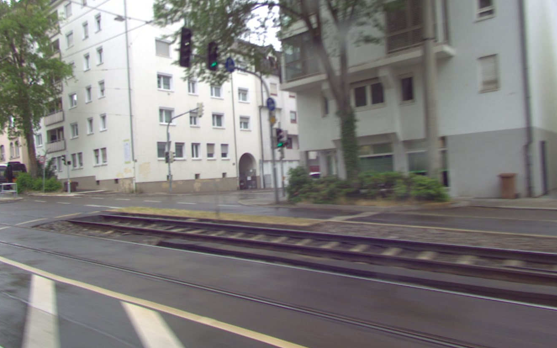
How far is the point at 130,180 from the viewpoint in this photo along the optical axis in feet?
105

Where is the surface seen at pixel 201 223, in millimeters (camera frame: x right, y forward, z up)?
(-2114, 11262, -1316)

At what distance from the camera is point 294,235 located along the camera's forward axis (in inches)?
374

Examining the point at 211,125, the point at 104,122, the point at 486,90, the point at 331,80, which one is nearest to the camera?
the point at 486,90

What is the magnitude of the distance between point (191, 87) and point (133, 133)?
7.29m

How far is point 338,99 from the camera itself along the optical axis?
2013cm

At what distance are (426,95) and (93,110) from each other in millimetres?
27875

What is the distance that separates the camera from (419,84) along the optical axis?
18.2m

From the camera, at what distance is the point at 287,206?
16.6m

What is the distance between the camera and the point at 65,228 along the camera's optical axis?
11675 mm

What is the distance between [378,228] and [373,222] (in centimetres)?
174

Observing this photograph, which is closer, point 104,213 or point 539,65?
point 104,213

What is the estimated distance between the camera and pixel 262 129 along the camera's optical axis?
4311cm

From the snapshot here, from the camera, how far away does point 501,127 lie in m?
16.5

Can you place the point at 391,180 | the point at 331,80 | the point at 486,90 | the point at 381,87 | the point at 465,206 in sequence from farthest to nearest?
the point at 381,87, the point at 331,80, the point at 486,90, the point at 391,180, the point at 465,206

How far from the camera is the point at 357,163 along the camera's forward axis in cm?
1631

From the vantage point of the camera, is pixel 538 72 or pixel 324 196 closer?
pixel 324 196

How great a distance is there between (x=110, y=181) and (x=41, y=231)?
977 inches

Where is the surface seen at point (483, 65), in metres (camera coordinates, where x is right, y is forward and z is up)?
(7.81, 16.80, 4.04)

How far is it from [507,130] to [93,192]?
29.1 meters

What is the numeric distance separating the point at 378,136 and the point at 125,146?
20.8 m

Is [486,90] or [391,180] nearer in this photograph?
[391,180]

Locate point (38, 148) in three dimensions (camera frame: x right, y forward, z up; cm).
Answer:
(-2544, 4239, 267)
